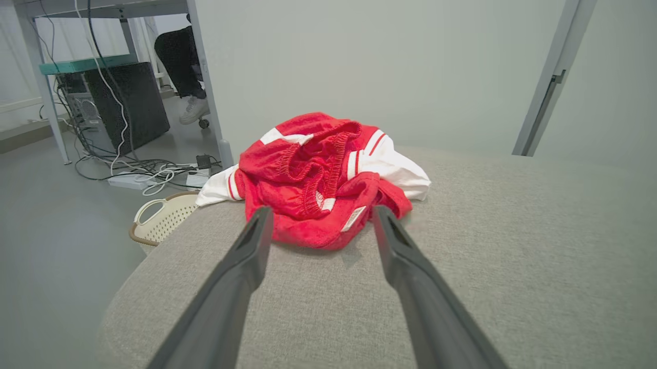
Check whether the distance from the camera to the garment located at (318, 173) is below 0.6 meters. (Y/N)
Answer: Y.
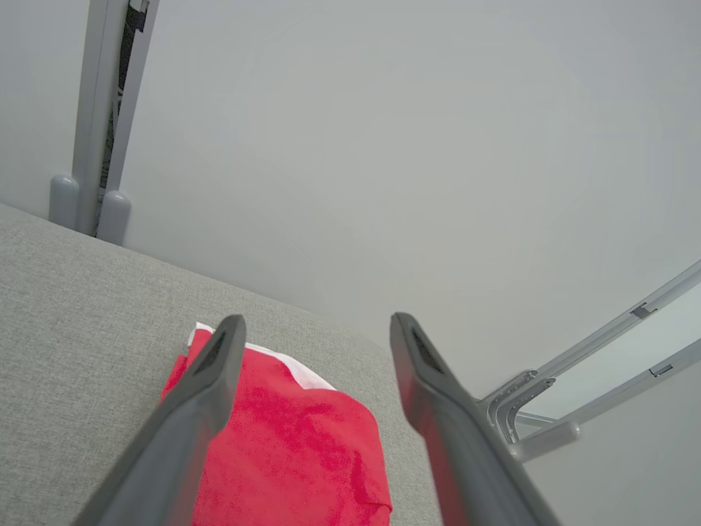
Check whether the distance from the camera to the spot at pixel (415, 231) is below 0.3 meters. (Y/N)
Answer: N.
